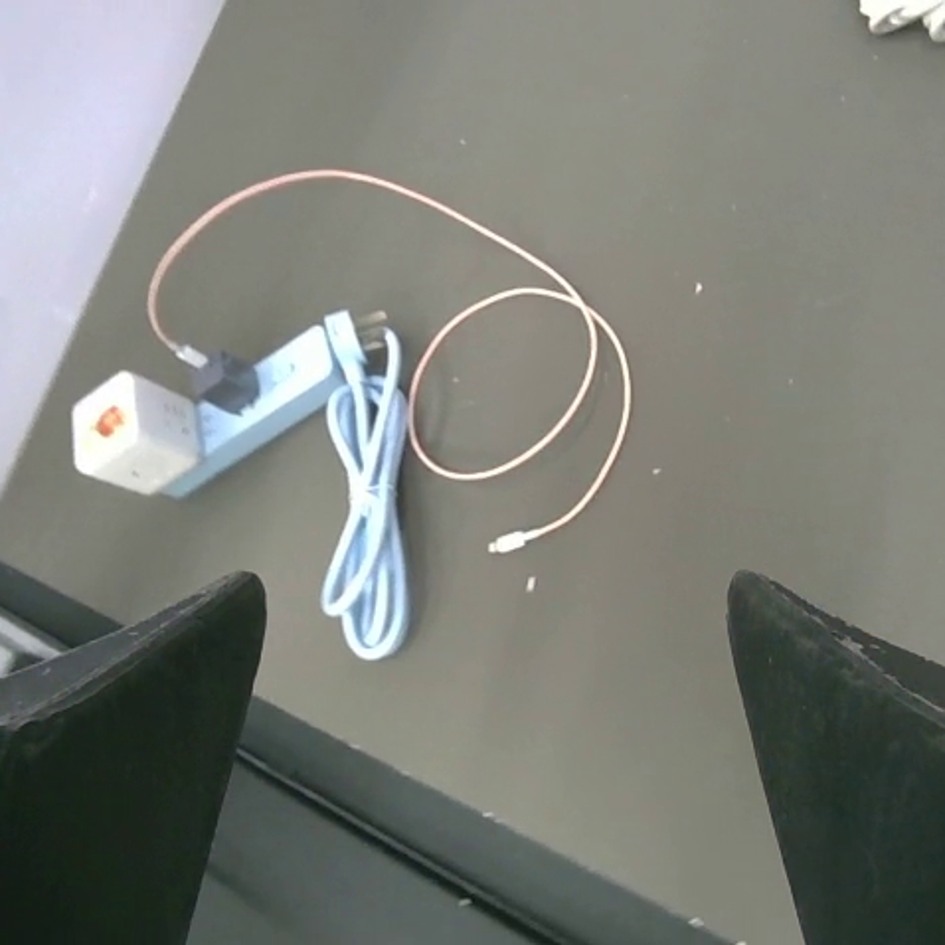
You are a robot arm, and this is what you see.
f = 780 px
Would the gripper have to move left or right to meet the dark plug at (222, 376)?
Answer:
left
